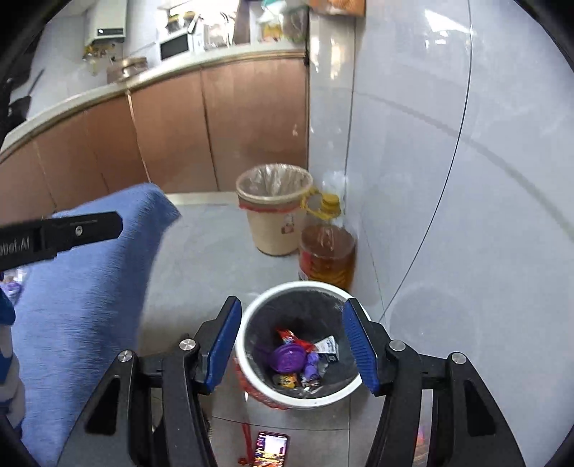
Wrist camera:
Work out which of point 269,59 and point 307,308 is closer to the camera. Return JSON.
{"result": "point 307,308"}
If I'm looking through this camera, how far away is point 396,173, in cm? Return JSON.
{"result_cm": 31.4}
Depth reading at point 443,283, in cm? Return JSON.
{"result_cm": 18.5}
